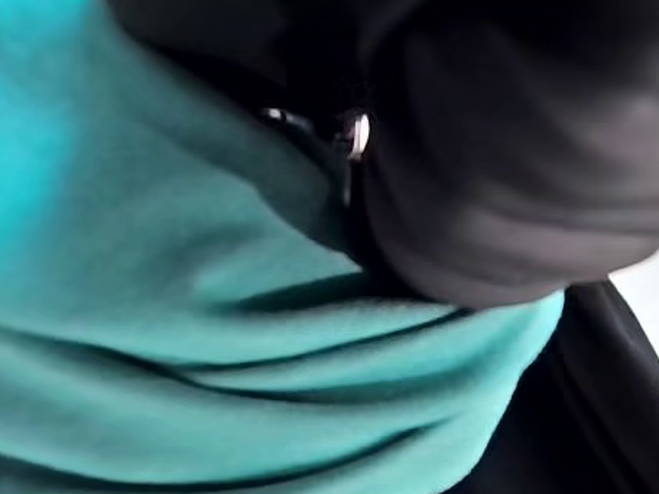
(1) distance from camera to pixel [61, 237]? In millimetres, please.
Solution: 76
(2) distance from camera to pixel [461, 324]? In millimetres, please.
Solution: 72
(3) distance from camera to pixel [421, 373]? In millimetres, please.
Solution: 72
